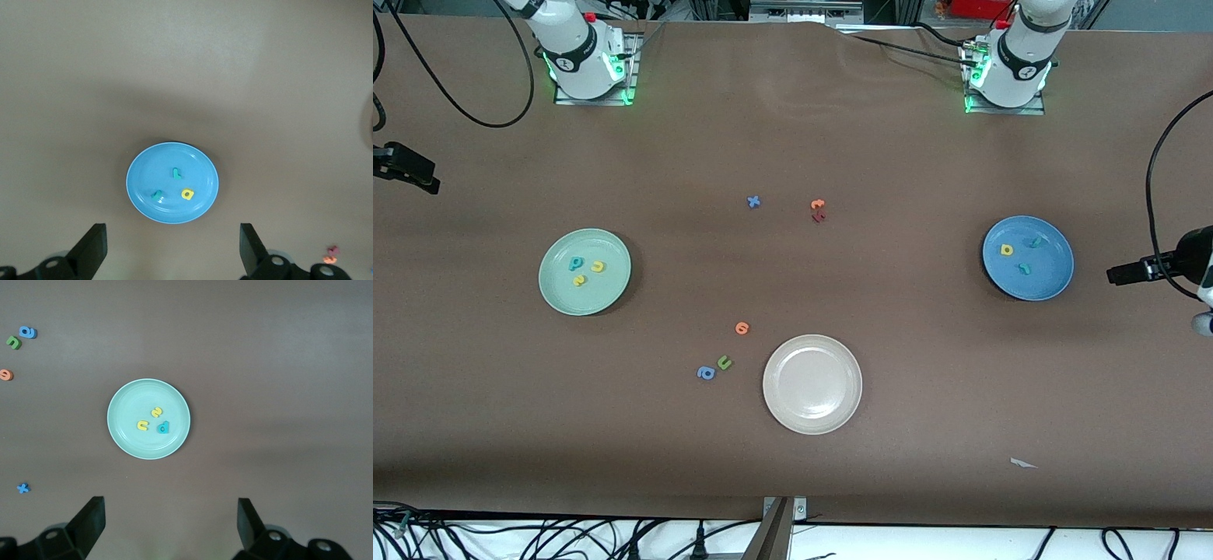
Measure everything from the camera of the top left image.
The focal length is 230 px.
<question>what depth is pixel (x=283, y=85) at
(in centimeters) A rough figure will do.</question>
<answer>44 centimeters from the camera.</answer>
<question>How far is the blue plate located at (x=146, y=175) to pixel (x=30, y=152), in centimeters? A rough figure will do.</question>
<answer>Close to 25 centimeters.</answer>
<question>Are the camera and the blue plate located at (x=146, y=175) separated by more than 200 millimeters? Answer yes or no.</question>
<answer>Yes</answer>
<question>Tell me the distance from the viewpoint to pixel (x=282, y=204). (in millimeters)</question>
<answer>Looks like 535 millimeters.</answer>
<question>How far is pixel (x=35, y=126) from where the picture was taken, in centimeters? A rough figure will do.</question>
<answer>Looks like 46 centimeters.</answer>
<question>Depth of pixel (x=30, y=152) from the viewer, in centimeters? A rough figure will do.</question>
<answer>Roughly 48 centimeters from the viewpoint.</answer>
